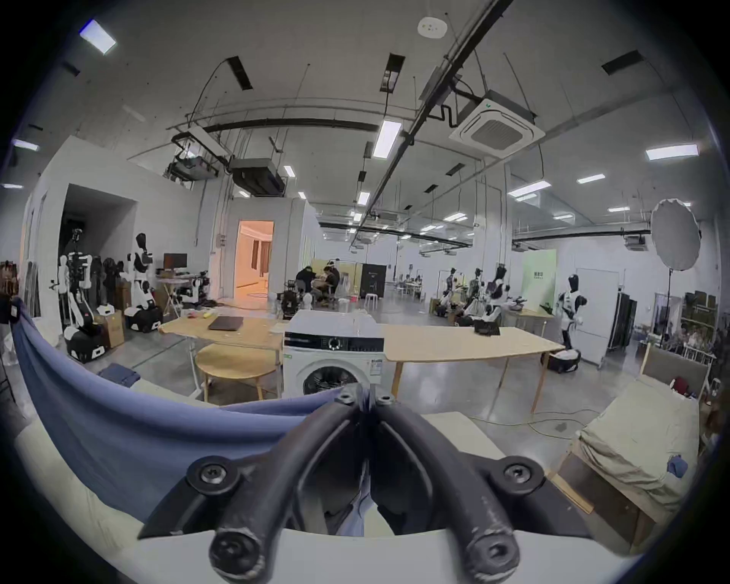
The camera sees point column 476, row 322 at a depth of 189.3cm.
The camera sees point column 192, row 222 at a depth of 443.3cm.
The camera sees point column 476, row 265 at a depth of 599.8cm.
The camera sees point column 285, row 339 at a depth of 114.2cm.
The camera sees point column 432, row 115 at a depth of 240.1cm.
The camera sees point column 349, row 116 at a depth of 381.0cm.
